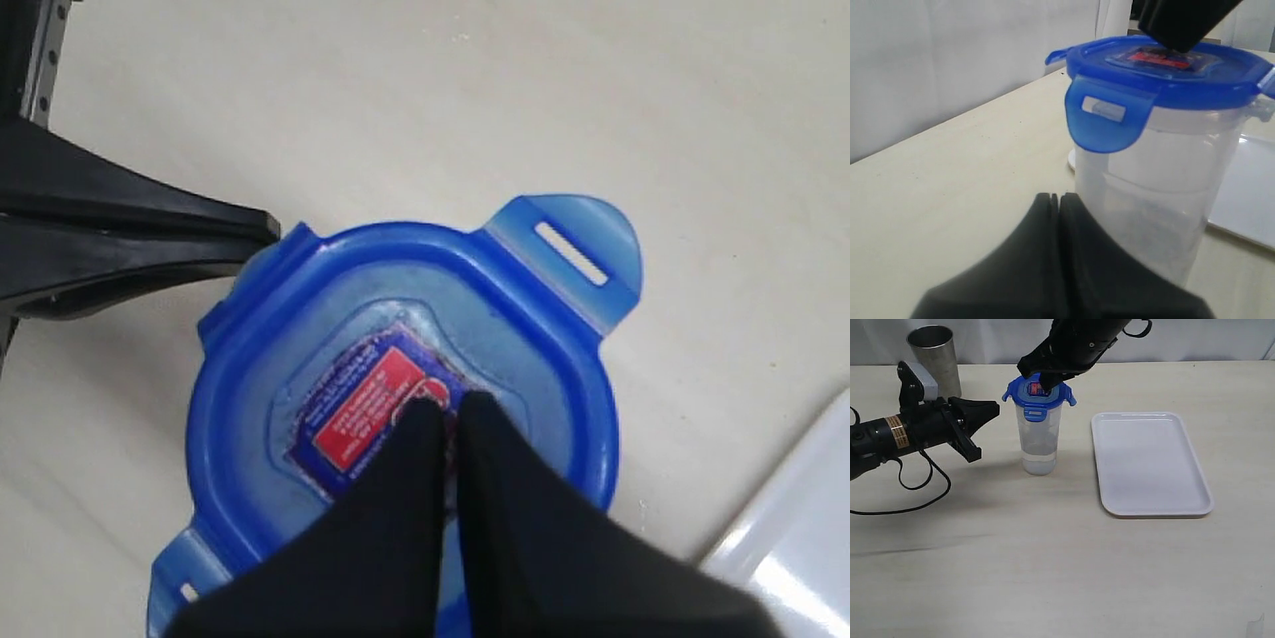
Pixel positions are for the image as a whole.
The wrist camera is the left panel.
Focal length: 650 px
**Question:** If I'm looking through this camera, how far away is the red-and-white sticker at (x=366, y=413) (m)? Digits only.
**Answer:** 0.132

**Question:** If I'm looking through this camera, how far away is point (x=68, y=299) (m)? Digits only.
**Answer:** 0.169

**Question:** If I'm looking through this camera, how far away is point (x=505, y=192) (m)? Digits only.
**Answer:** 0.331

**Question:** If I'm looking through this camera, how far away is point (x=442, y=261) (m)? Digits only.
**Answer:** 0.138

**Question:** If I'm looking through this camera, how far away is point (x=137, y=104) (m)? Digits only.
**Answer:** 0.372

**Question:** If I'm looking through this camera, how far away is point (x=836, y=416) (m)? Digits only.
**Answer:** 0.287

